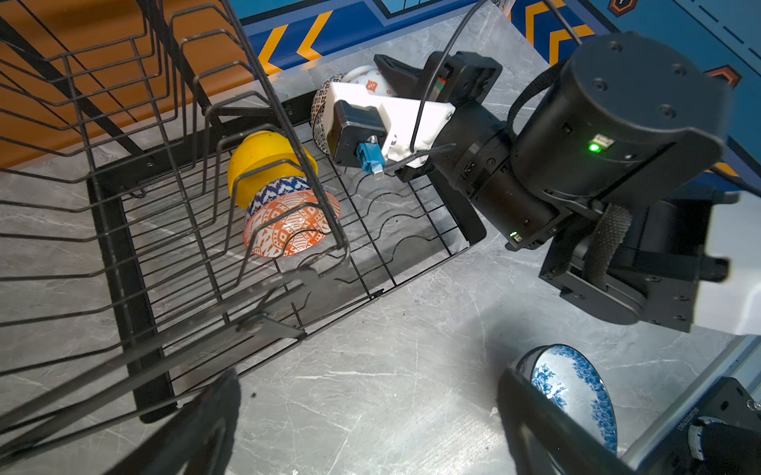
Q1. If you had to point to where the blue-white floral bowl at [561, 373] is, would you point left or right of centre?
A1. Right.

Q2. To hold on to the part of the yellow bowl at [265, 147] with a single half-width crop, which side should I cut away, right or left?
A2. Right.

